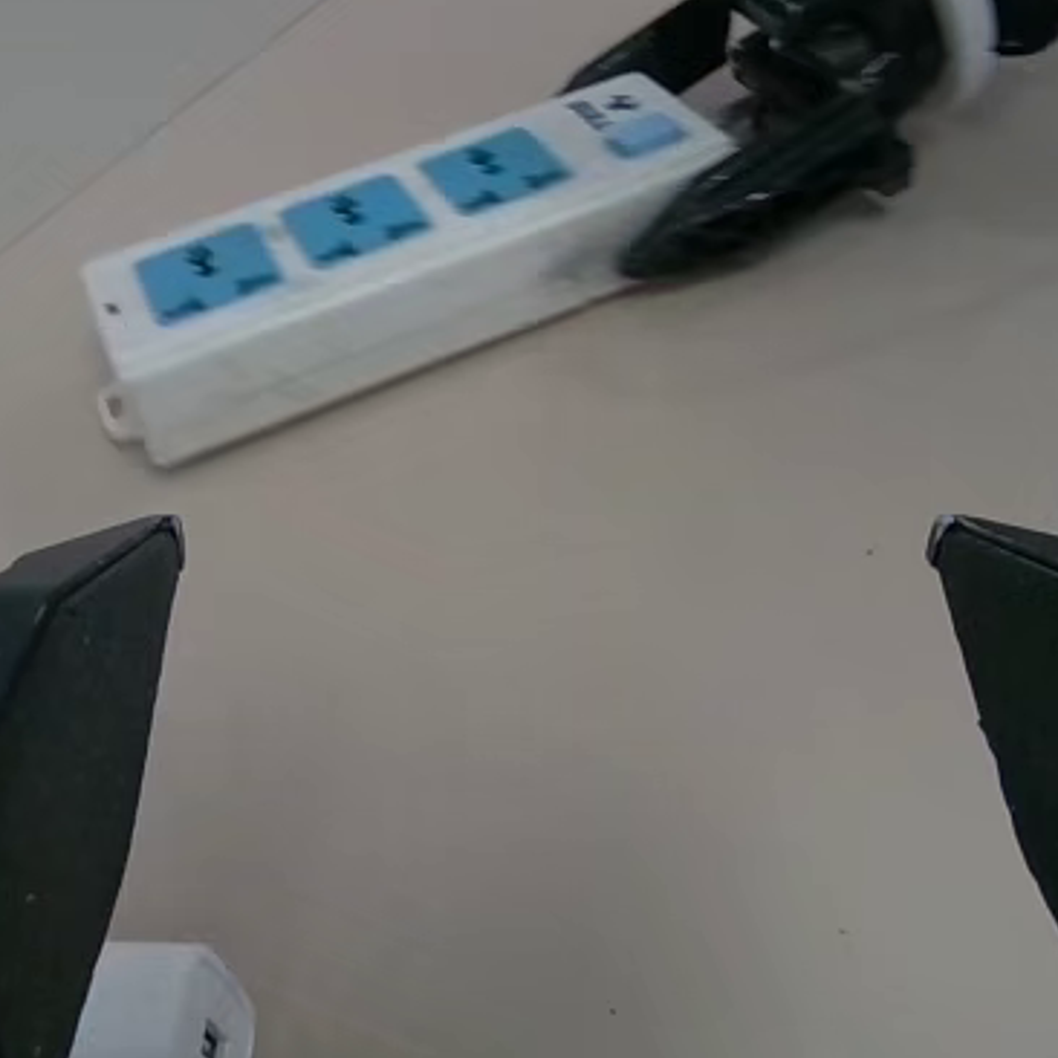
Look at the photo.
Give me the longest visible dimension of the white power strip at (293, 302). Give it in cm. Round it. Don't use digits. Seventeen centimetres
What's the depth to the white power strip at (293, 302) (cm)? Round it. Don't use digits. Twenty-nine centimetres
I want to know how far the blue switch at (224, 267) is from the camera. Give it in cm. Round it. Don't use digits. Thirty centimetres
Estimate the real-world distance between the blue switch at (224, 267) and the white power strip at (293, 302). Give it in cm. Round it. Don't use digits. Three centimetres
